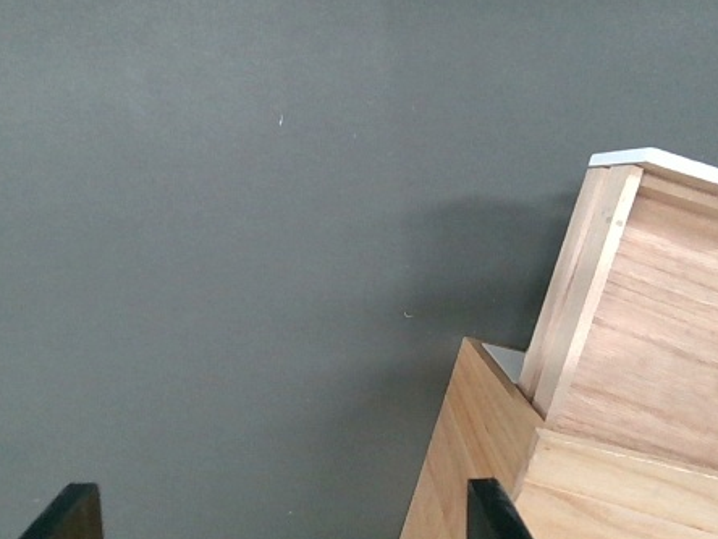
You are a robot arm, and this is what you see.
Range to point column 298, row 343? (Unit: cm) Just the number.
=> 57.8
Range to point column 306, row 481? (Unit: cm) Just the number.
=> 60.5
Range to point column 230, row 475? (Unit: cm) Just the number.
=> 59.9
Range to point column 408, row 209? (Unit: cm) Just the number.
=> 56.0
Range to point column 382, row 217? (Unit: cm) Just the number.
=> 56.0
